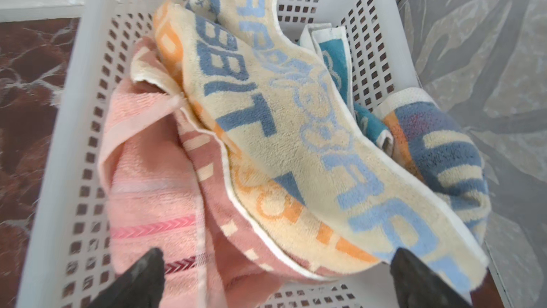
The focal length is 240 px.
If an object at the centre and the white basket at (82, 113) were listed from right to left, would the white basket at (82, 113) be listed after or before the centre object?
(a) after (b) before
=> (a)
What sign is the pink towel at (149, 188)'s horizontal offset from centre if rightward counts as positive, negative or positive?
(a) positive (b) negative
=> (b)
